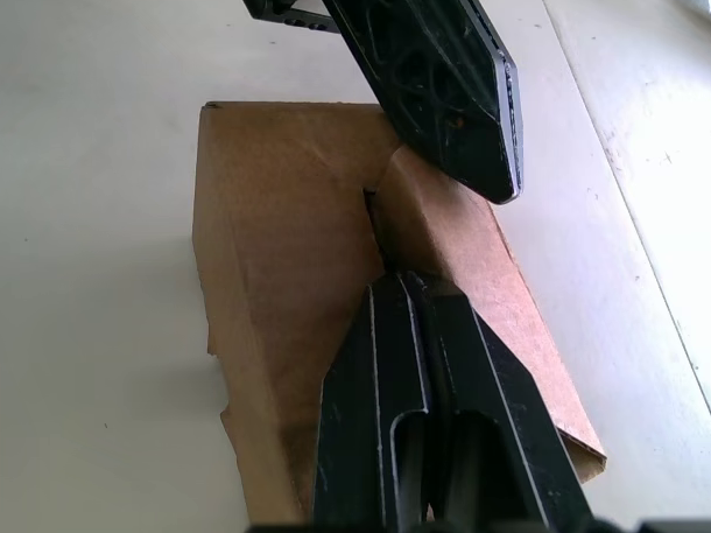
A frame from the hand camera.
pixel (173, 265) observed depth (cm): 14.6
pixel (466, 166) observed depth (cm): 11.2
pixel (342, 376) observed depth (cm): 6.7
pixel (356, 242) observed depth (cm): 10.6
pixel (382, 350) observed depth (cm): 7.1
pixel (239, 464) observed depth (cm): 12.4
